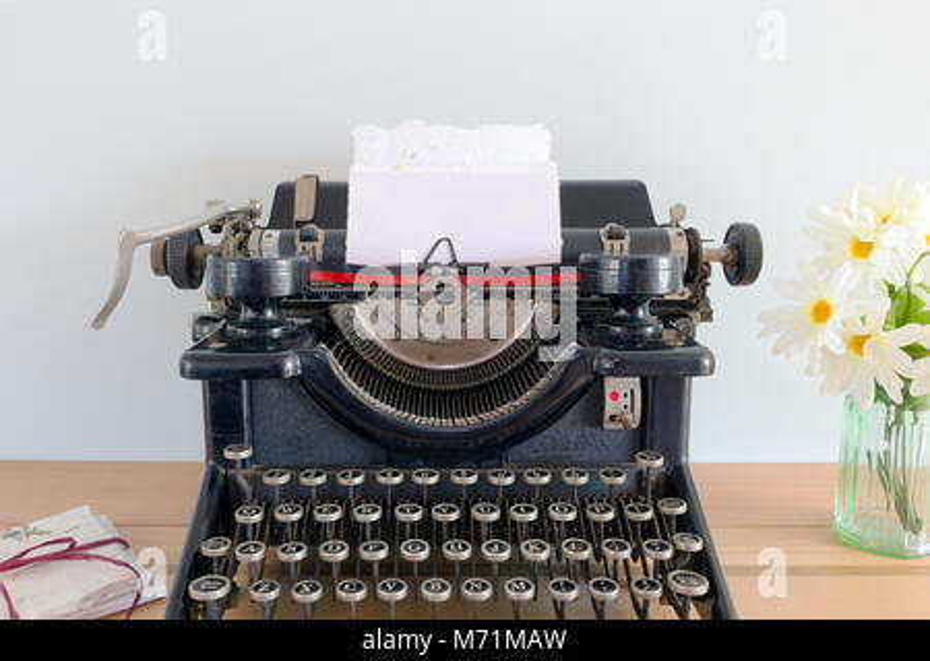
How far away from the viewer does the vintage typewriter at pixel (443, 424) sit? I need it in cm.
Close to 70.3 centimetres.
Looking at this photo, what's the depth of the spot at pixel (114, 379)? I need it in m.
Roughly 0.973 metres from the viewpoint.
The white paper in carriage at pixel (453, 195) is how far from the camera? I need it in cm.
I'd estimate 76.7 centimetres.
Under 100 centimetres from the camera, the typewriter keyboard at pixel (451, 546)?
yes
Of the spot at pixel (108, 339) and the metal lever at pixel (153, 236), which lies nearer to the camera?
The metal lever at pixel (153, 236) is closer to the camera.
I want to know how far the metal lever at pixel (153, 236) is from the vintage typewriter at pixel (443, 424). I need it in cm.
19.4 centimetres
